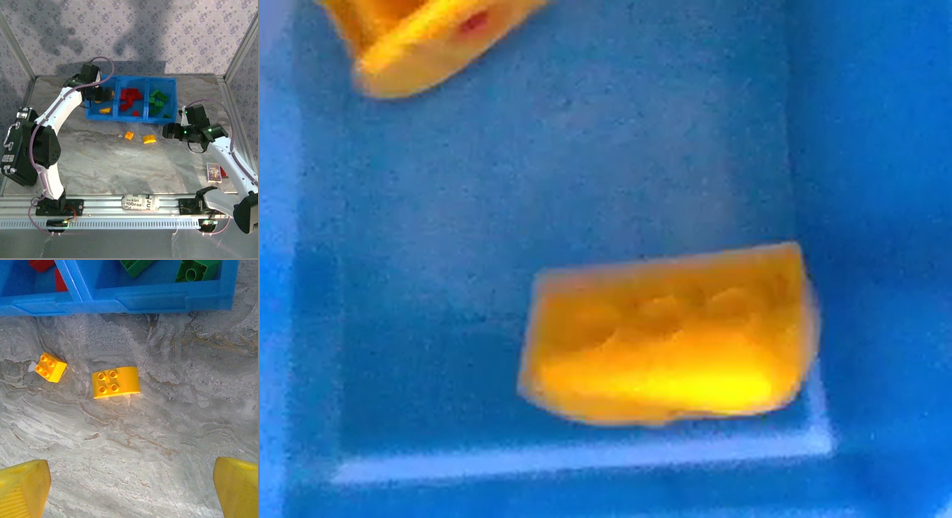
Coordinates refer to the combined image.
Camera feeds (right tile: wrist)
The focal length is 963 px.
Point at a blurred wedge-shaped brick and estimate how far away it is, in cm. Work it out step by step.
Position in the image: (664, 338)
Edges: (658, 263), (677, 418)
Size in pixels = sqrt((677 - 658)^2 + (418 - 263)^2) = 156 px
Physical size ≈ 3.4 cm
Depth = focal length * physical size / size in pixels = 963 * 3.4 / 156 = 21.0 cm
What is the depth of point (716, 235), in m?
0.263
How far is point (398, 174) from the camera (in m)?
0.262
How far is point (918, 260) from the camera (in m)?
0.185
